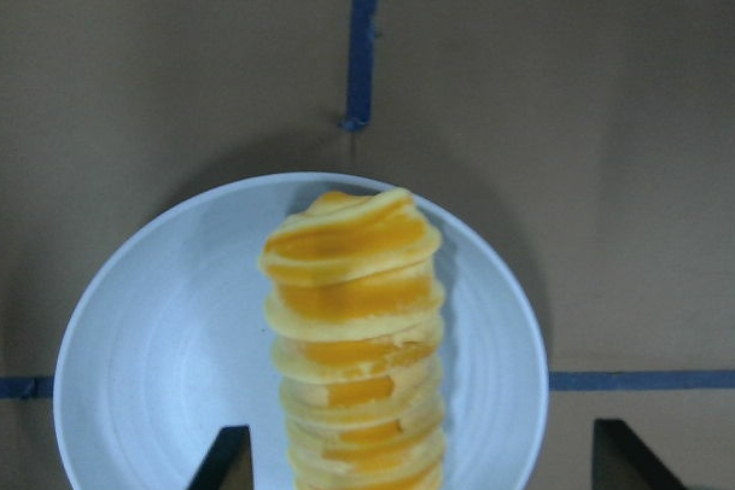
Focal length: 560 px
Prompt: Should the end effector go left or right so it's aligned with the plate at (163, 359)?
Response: Left.

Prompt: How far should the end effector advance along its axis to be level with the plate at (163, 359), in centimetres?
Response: 7.9 centimetres.

